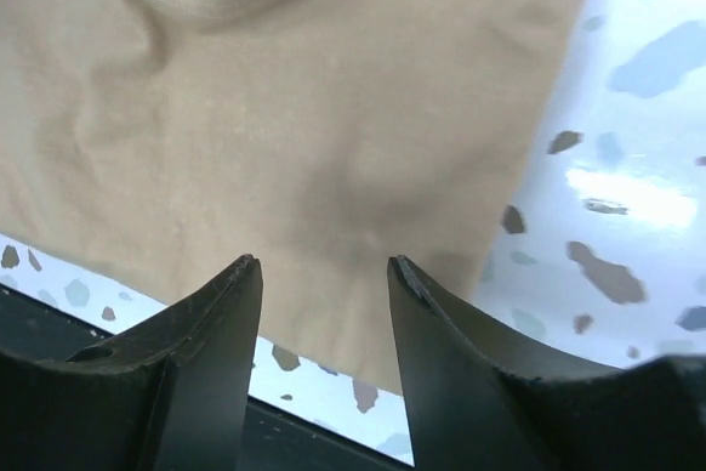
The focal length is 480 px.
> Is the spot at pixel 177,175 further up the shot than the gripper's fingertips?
yes
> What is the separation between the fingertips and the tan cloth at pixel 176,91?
10 cm
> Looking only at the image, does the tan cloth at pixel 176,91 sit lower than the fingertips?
no
